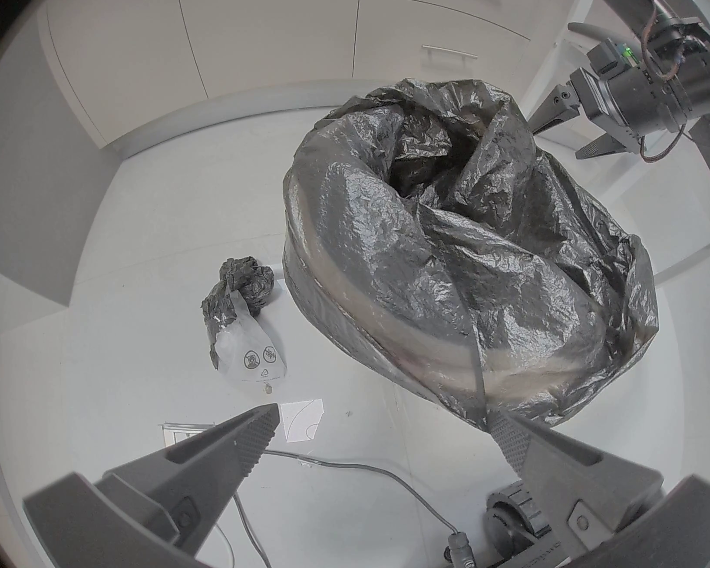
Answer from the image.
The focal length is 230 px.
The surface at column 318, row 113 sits 58.3 centimeters from the camera.
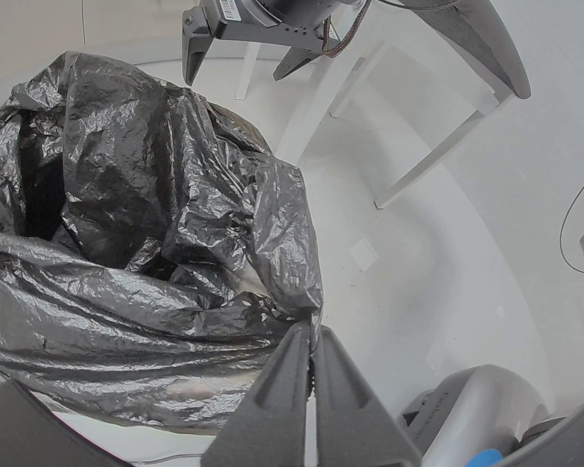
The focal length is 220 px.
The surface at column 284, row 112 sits 59.5 centimeters from the camera.
